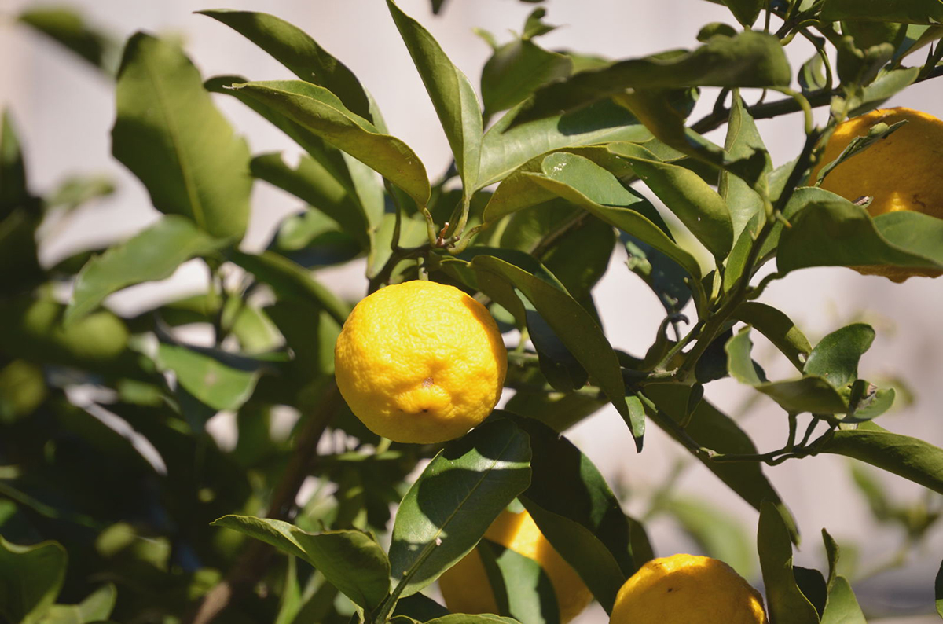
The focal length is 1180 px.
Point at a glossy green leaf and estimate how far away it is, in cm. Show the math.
Location: (670, 74)
Opposite edges: (518, 113), (783, 53)
Span in pixels = sqrt((783 - 518)^2 + (113 - 53)^2) = 272 px
Actual span ≈ 8.4 cm
Distance = focal length * actual span / span in pixels = 1180 * 8.4 / 272 = 36.4 cm
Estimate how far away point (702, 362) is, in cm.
45.3
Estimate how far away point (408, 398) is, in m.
0.43
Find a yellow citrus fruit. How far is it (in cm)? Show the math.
Location: (420, 362)
Opposite edges: (334, 350), (505, 372)
Span in pixels = sqrt((505 - 334)^2 + (372 - 350)^2) = 172 px
Actual span ≈ 6.4 cm
Distance = focal length * actual span / span in pixels = 1180 * 6.4 / 172 = 43.9 cm
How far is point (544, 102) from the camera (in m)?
0.37
